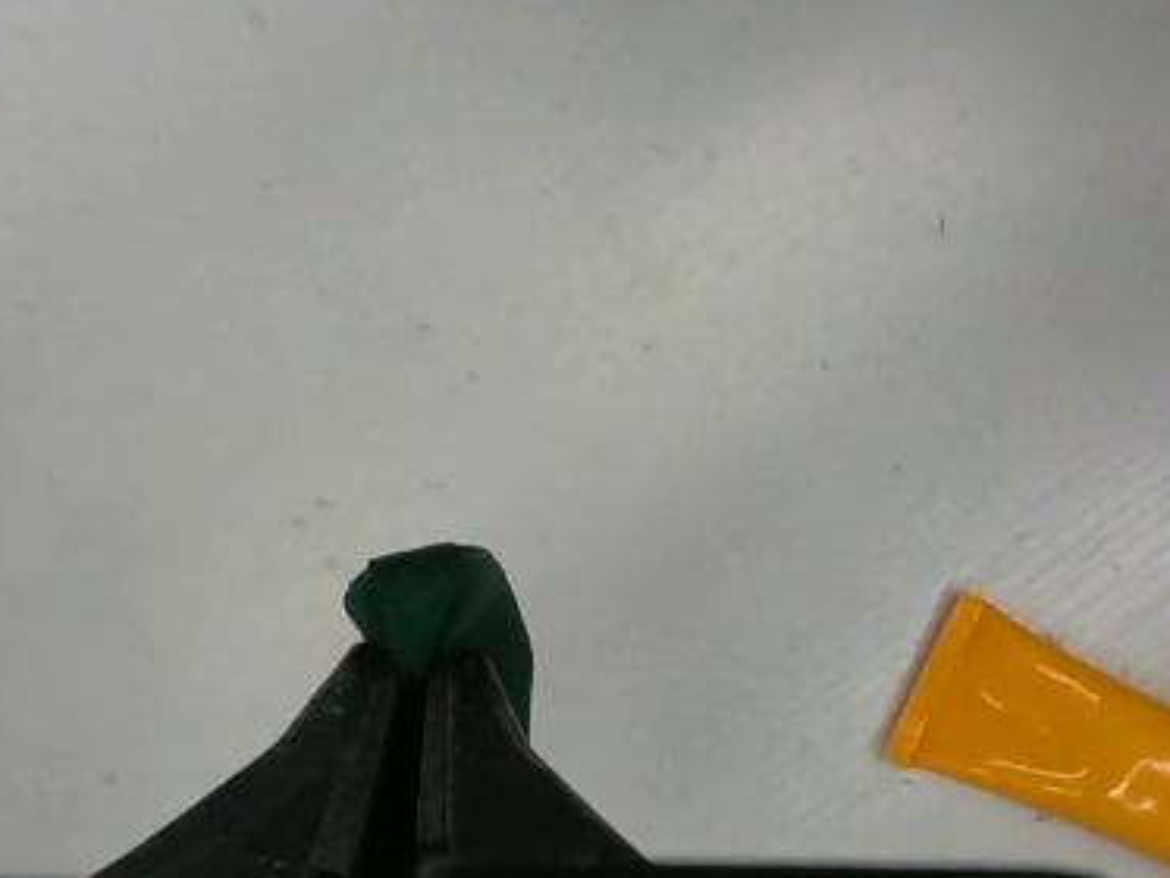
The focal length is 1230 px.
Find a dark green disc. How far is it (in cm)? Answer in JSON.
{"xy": [440, 616], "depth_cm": 13.3}
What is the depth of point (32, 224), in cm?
32.4
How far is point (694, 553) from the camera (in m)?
0.31
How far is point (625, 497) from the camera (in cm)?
31.2
